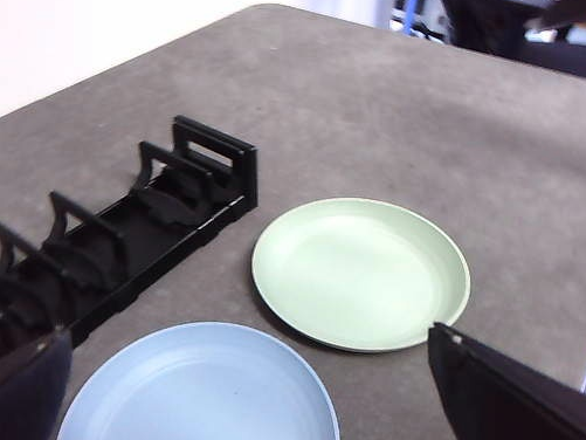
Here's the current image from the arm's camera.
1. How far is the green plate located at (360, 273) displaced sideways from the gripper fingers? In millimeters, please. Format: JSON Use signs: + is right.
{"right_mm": 108}
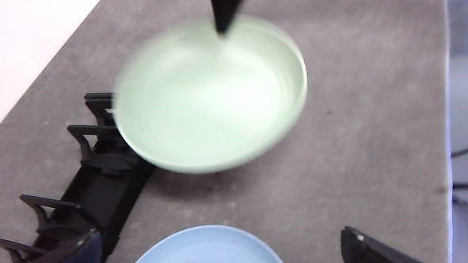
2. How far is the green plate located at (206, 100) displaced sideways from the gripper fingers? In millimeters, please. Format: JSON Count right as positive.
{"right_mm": -18}
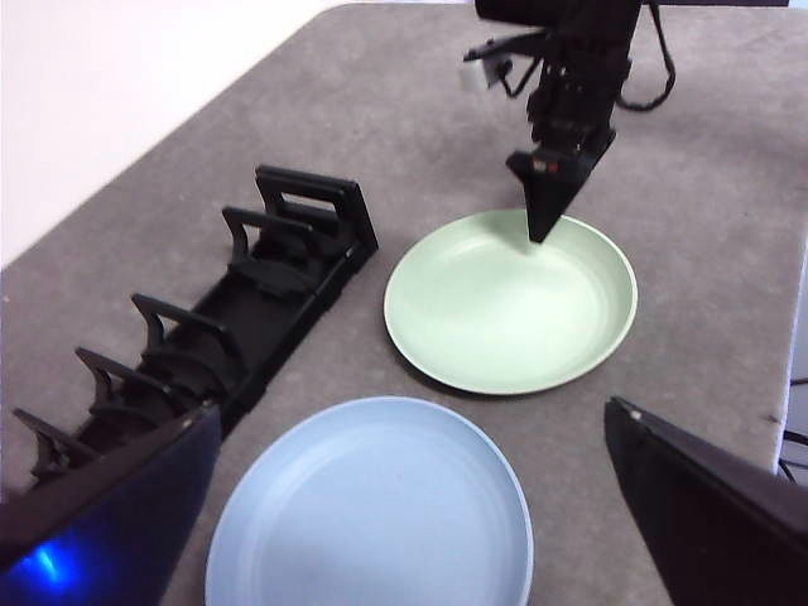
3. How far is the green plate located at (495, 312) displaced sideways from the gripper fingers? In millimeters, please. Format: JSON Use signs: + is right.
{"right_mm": 68}
